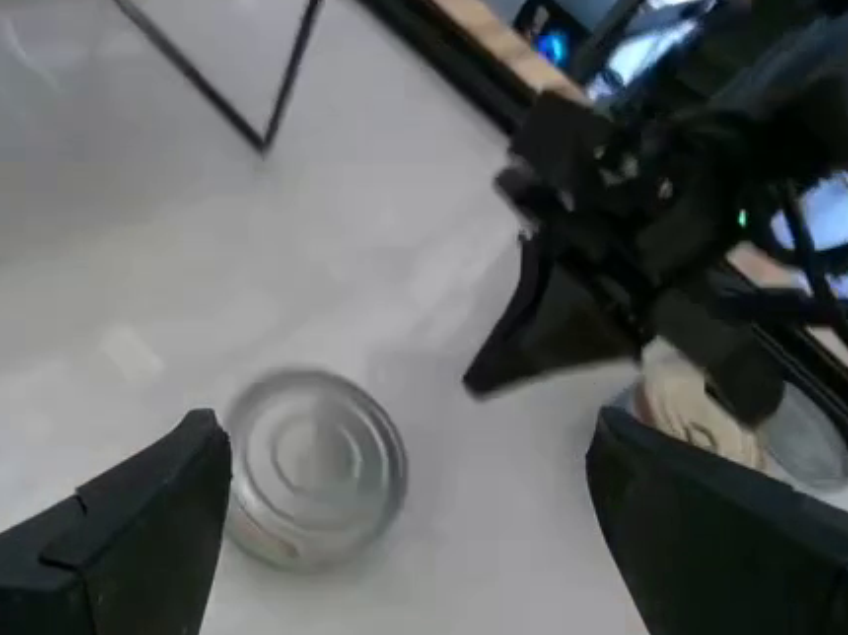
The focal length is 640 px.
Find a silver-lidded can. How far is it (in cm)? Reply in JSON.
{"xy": [316, 442], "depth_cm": 32.7}
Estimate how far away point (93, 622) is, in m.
0.062
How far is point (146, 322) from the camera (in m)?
0.329
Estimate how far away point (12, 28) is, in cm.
41.4
